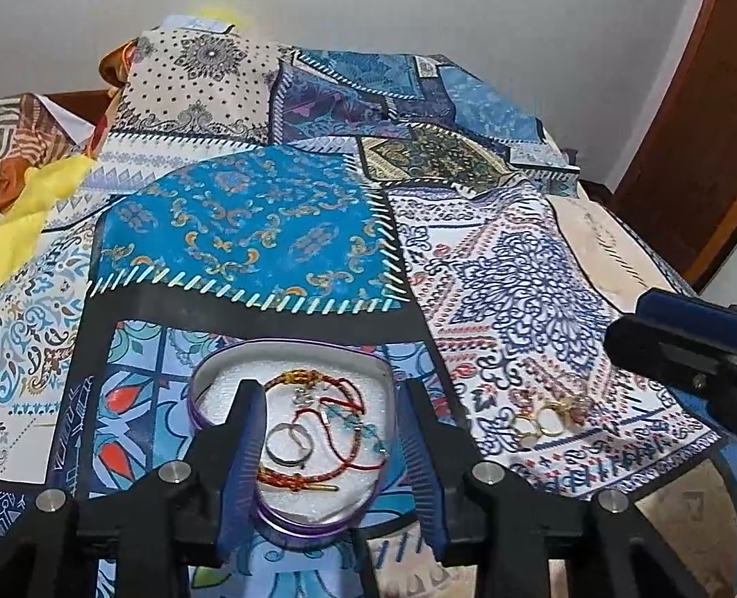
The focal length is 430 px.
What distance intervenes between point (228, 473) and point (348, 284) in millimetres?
224

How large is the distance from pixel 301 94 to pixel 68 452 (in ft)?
1.945

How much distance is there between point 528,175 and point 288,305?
1.765ft

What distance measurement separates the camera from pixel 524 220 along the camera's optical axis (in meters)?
0.341

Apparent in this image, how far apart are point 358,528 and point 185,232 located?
21.5 cm

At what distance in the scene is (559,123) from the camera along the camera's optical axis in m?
1.752

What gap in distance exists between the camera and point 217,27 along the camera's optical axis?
582mm

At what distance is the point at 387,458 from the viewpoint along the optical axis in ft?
0.600

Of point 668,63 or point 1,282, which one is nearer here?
point 1,282

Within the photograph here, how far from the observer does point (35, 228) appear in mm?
310

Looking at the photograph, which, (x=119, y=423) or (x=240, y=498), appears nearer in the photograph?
(x=240, y=498)

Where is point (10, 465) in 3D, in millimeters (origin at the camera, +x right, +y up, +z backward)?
(-200, -98, -164)

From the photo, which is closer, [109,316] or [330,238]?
[109,316]

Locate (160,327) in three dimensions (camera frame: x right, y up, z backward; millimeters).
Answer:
(-116, -17, -218)

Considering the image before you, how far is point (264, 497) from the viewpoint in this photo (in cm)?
15.9

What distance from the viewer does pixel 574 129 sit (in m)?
1.795

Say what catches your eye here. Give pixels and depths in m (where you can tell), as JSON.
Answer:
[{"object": "heart-shaped tin", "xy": [293, 436], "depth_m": 0.185}, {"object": "red-and-gold thread bracelets", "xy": [326, 429]}]

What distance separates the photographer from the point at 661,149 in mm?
1667
